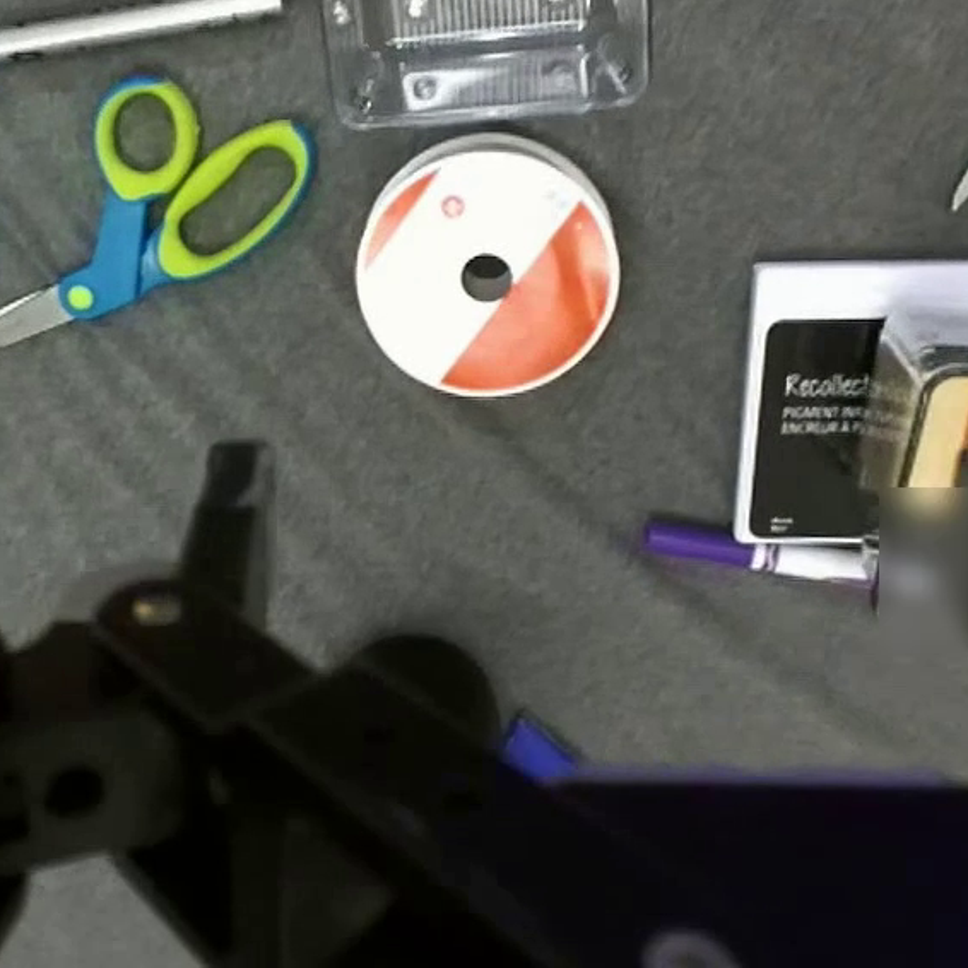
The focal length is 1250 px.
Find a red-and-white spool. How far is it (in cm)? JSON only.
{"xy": [430, 291], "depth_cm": 48.4}
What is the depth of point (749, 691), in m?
0.576
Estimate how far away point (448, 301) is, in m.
0.485
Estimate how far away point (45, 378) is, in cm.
54.2
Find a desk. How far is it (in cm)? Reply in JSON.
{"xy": [29, 472], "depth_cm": 56.2}
